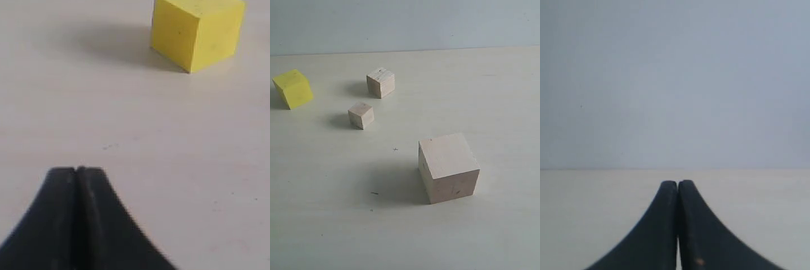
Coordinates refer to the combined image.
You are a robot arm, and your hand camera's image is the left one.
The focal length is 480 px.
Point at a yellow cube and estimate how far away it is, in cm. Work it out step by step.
Location: (198, 24)
Edges: (152, 18), (239, 37)
Span in the image = √((239 − 152)² + (37 − 18)²) = 89 px
Actual span ≈ 8.6 cm
Distance from the camera = focal length × actual span ÷ span in the image = 480 × 8.6 ÷ 89 = 46.4 cm
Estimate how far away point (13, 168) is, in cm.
35.8
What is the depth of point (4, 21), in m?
0.543
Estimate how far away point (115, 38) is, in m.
0.509
